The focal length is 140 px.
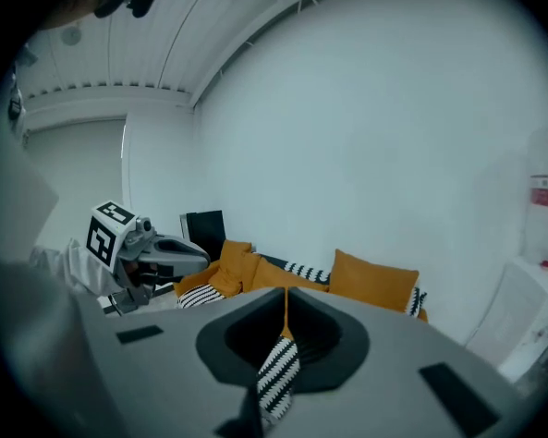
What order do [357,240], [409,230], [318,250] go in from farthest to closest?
[318,250]
[357,240]
[409,230]

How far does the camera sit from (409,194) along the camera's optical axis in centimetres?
43.5

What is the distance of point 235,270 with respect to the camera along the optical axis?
107.3 centimetres

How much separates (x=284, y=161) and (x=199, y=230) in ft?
3.335

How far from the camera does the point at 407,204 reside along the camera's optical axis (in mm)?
449

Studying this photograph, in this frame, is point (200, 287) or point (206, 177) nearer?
point (200, 287)

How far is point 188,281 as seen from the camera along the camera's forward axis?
3.390 ft

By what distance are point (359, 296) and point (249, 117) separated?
139.7cm

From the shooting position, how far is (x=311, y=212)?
2.558 feet

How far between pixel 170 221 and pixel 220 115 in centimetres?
137.8

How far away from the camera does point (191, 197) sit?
1718 millimetres

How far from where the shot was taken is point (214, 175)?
4.699 ft

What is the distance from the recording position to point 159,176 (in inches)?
56.10

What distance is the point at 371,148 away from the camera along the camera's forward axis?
51.3 centimetres

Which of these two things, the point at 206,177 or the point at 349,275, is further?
the point at 206,177

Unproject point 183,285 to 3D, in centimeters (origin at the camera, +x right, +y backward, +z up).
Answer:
(-76.6, -100.1, -55.9)

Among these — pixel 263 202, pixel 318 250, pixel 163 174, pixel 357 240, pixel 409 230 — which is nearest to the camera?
pixel 409 230

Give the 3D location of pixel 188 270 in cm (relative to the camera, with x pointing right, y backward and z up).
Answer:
(-12.8, -18.5, -7.6)

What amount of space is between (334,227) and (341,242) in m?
0.089

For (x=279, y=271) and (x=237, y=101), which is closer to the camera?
(x=279, y=271)

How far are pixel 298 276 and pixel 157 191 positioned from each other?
181.8 cm

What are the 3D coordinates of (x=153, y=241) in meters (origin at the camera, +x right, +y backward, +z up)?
(-0.194, -0.187, -0.036)

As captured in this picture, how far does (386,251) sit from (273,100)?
3.906ft
